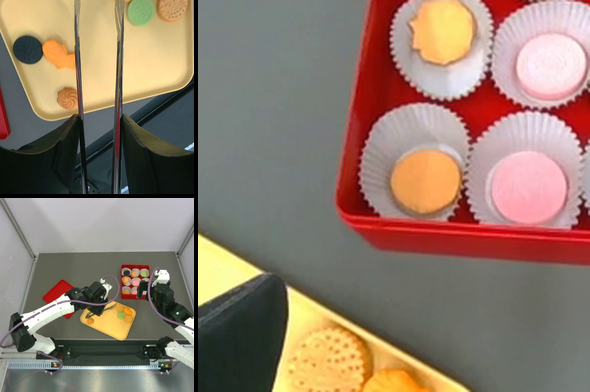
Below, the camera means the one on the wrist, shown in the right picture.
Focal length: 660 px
Is the distance from the camera to the red box at (540, 231) smaller than the distance from the camera to the spot at (299, 241)?
A: Yes B: No

A

If you measured straight from the spot at (227, 147) to the red box at (540, 231) with a ruler, what would you get?
A: 44.7 cm B: 22.9 cm

B

Taking depth into account, what's the distance between the spot at (481, 145) and the spot at (218, 74)?
A: 20.3 cm B: 81.6 cm C: 40.7 cm D: 10.1 cm

A

